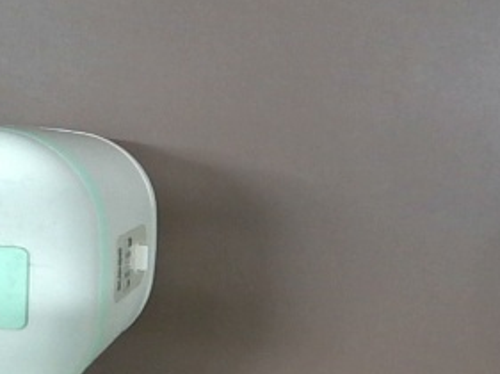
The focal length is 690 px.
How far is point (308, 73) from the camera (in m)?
0.524
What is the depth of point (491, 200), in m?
0.534
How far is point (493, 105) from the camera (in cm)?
52.5
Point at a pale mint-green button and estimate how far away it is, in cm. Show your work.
Location: (4, 266)
Edge pixels: (3, 246), (3, 328)
Apparent span = 328 − 246 = 82 px
Actual span ≈ 4.4 cm
Distance = focal length × actual span ÷ apparent span = 690 × 4.4 ÷ 82 = 37.0 cm
